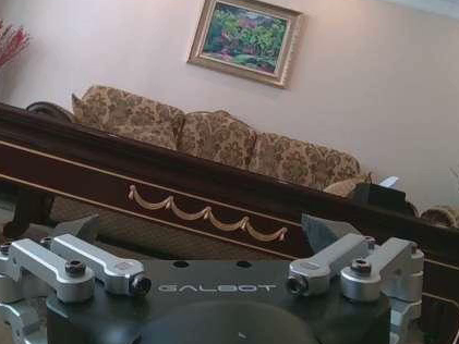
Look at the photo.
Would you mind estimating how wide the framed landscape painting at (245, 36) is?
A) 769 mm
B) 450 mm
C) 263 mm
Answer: A) 769 mm
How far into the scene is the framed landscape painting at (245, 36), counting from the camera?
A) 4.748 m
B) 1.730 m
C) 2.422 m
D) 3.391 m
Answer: D) 3.391 m
